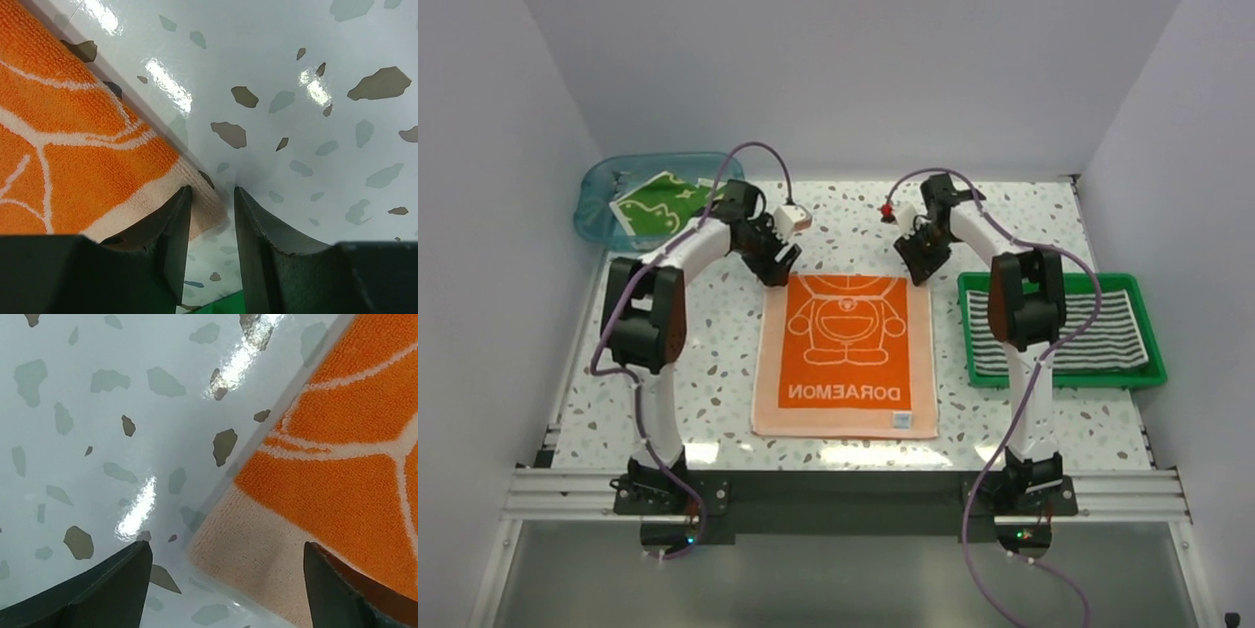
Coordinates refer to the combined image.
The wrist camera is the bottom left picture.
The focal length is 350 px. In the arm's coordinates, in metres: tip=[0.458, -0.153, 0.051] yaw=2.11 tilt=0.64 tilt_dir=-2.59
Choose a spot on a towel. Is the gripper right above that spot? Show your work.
Towel: pixel (382, 452)
Spot straight below the gripper: (229, 524)
Error right in the picture ≈ 0.074 m
Error up in the picture ≈ 0.038 m
Picture right, in the arm's axes = (cos(yaw), sin(yaw)) = (cos(2.11), sin(2.11)) = (-0.513, 0.858)
Picture up, in the arm's axes = (-sin(yaw), cos(yaw)) = (-0.858, -0.513)
Move = error right · picture right + error up · picture up = 0.074 · (-0.513, 0.858) + 0.038 · (-0.858, -0.513) = (-0.071, 0.044) m
Goal = tip + move = (0.458, -0.153) + (-0.071, 0.044) = (0.387, -0.109) m
Length of the move = √((-0.071)² + 0.044²) = 0.084 m
Lined up (within 0.02 m)? 0.084 ≥ 0.02, so no
